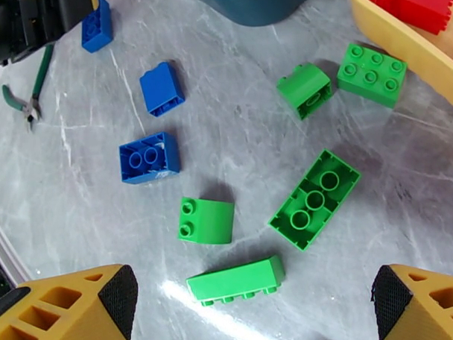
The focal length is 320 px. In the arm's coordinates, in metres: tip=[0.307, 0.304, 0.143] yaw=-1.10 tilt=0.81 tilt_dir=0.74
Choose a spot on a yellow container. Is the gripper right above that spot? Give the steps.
Yellow container: pixel (437, 65)
Going straight down, the gripper lands at: (305, 250)
Error right in the image ≈ 0.097 m
Error up in the image ≈ 0.108 m
Image right, in the arm's axes = (cos(yaw), sin(yaw)) = (cos(-1.10), sin(-1.10)) = (0.454, -0.891)
Image up, in the arm's axes = (-sin(yaw), cos(yaw)) = (0.891, 0.454)
Move = error right × image right + error up × image up = 0.097 × (0.454, -0.891) + 0.108 × (0.891, 0.454) = (0.140, -0.037) m
Goal = tip + move = (0.307, 0.304) + (0.140, -0.037) = (0.447, 0.267) m
Distance to move = √(0.140² + (-0.037)²) = 0.145 m
Lined up (within 0.02 m)? 0.145 ≥ 0.02, so no
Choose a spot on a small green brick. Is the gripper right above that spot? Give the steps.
Small green brick: pixel (371, 74)
Going straight down, the gripper lands at: (305, 250)
Error right in the image ≈ 0.056 m
Error up in the image ≈ 0.119 m
Image right, in the arm's axes = (cos(yaw), sin(yaw)) = (cos(-1.10), sin(-1.10)) = (0.454, -0.891)
Image up, in the arm's axes = (-sin(yaw), cos(yaw)) = (0.891, 0.454)
Move = error right × image right + error up × image up = 0.056 × (0.454, -0.891) + 0.119 × (0.891, 0.454) = (0.131, 0.004) m
Goal = tip + move = (0.307, 0.304) + (0.131, 0.004) = (0.438, 0.308) m
Distance to move = √(0.131² + 0.004²) = 0.131 m
Lined up (within 0.02 m)? 0.131 ≥ 0.02, so no
